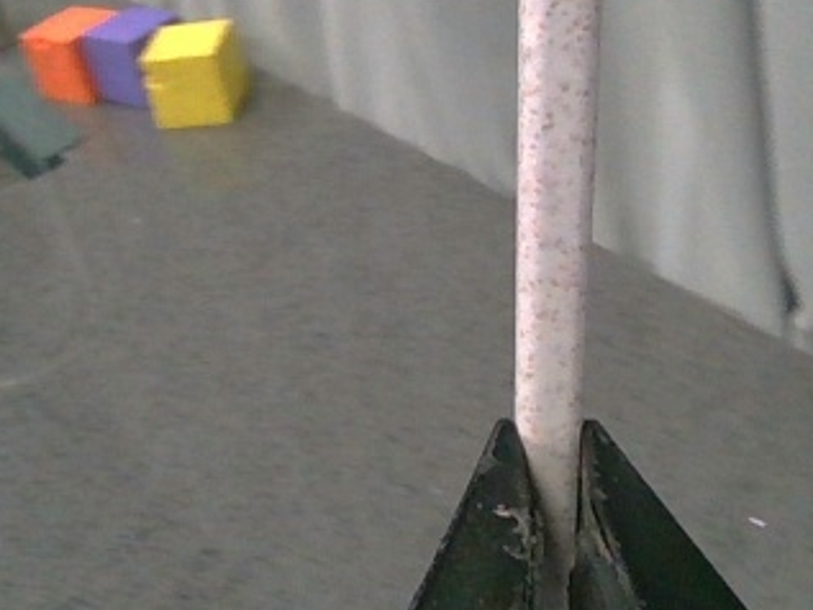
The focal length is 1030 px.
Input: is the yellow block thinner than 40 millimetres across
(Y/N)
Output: N.
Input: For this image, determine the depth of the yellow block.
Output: Around 752 millimetres.
